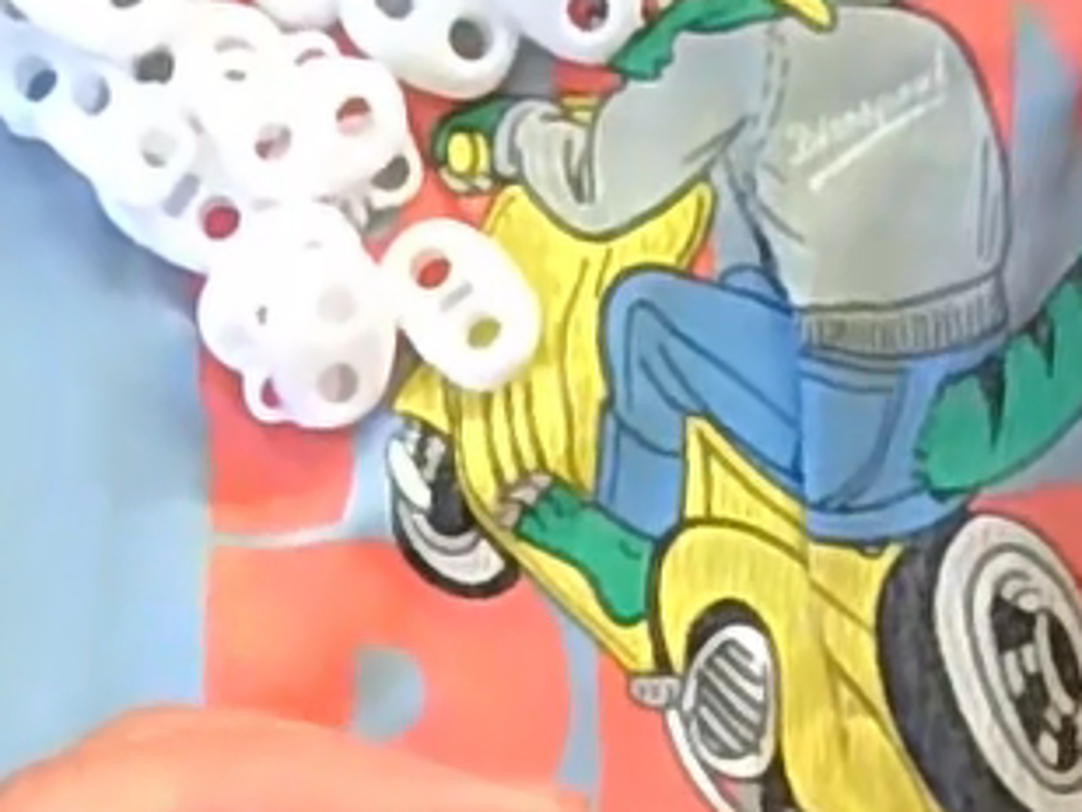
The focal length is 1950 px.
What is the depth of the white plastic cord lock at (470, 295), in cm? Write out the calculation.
Endpoints: (405, 227), (515, 376)
Real size: about 2.2 cm
Size in the image = sqrt((515 - 405)^2 + (376 - 227)^2) = 185 px
Distance = focal length * real size / size in the image = 1950 * 2.2 / 185 = 23.2 cm
